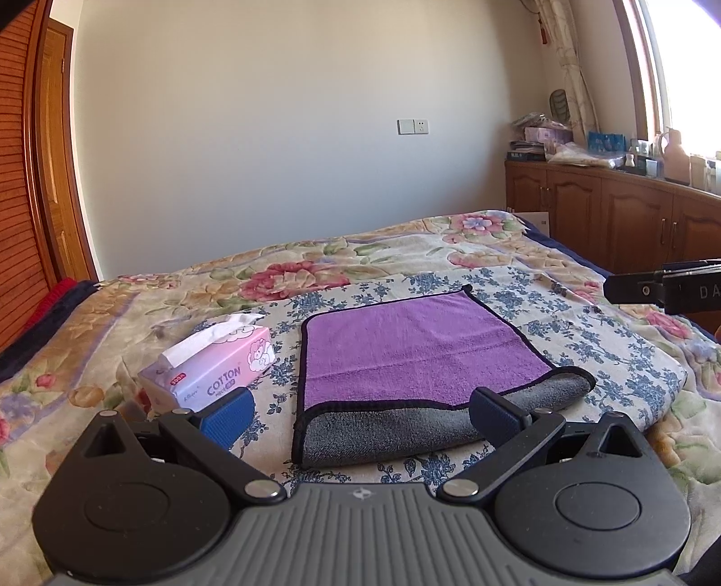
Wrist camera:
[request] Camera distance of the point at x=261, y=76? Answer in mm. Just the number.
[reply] 1339
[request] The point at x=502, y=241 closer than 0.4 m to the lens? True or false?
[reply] False.
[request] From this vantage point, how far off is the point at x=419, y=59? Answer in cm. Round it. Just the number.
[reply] 144
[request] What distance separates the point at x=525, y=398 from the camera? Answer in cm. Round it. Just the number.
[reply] 29
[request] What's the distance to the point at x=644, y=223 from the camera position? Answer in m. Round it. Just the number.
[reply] 0.93
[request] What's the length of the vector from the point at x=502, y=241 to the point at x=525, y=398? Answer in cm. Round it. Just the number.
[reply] 74
